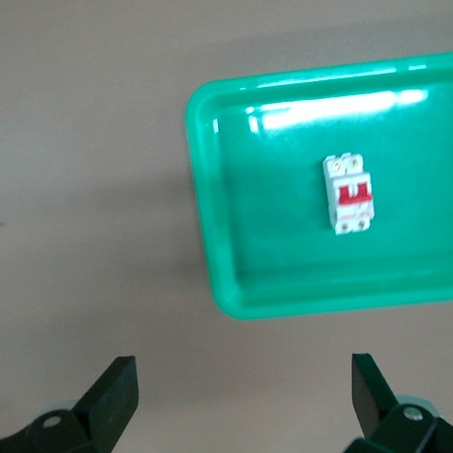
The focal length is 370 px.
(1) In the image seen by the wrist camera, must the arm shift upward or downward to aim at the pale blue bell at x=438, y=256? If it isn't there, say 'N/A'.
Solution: N/A
